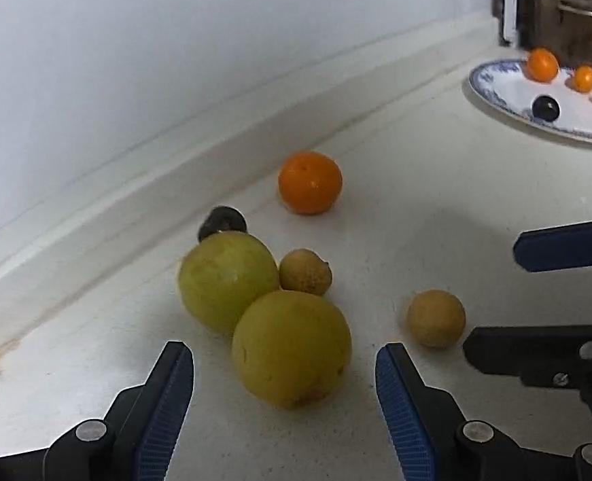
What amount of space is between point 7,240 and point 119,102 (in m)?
0.105

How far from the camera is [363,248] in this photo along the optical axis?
0.775ft

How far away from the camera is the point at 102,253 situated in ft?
0.781

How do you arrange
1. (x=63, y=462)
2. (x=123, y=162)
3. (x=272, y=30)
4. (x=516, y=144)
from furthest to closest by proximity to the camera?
1. (x=516, y=144)
2. (x=272, y=30)
3. (x=123, y=162)
4. (x=63, y=462)

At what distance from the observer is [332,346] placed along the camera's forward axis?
0.150 meters

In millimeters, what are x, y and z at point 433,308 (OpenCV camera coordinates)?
(59, 29, 173)

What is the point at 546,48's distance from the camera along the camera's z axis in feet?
1.508

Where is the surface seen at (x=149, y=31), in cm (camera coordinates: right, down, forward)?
(-8.5, -12.4, 21.4)

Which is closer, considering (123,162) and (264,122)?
(123,162)

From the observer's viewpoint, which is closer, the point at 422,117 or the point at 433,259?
the point at 433,259

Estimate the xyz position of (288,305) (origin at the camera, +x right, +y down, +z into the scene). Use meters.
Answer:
(-0.003, 0.024, 0.154)

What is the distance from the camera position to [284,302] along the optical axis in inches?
6.14

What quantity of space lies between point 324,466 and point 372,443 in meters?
0.021

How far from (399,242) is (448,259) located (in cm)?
3.1

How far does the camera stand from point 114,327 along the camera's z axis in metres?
0.213

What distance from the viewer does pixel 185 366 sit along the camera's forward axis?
10.6 centimetres

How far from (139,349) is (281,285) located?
0.081 m

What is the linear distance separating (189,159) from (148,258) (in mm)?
69

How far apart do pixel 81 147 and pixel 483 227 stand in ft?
0.800

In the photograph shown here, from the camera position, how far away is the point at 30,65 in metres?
0.173

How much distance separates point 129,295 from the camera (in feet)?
0.759

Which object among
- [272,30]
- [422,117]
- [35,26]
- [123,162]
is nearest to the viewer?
[35,26]

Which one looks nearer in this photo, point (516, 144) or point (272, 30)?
point (272, 30)
